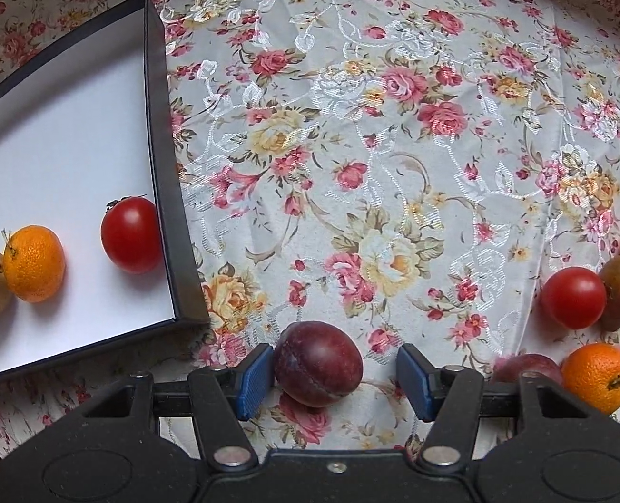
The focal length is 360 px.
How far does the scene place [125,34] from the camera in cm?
19.1

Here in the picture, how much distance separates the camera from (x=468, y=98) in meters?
0.181

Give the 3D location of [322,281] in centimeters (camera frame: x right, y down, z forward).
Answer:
(0.6, 1.4, 16.5)

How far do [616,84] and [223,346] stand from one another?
339 millimetres

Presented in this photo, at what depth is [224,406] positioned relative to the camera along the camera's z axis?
3.05 inches

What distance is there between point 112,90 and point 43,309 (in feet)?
0.487

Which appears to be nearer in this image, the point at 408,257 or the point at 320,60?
the point at 408,257

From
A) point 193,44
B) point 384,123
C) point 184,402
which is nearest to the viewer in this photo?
point 184,402

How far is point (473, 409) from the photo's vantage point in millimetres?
72

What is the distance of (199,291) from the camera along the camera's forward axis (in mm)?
159

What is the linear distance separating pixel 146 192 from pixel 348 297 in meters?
0.122

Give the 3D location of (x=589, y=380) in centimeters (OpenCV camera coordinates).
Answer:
(13.2, 6.0, 12.2)

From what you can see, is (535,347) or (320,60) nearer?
(535,347)

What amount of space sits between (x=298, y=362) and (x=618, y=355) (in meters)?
0.158

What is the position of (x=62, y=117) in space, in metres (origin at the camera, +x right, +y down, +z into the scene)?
(-0.182, -0.099, 0.198)

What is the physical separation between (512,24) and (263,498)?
30.1cm

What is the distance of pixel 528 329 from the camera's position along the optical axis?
153 mm

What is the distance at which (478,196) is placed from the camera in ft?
0.554

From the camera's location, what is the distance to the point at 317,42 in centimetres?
19.5

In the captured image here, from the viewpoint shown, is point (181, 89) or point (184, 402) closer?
point (184, 402)

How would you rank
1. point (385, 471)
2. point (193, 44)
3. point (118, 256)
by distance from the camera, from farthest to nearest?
point (193, 44)
point (118, 256)
point (385, 471)

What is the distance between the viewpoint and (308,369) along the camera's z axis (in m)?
0.131

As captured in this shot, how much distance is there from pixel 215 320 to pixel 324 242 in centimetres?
6.5
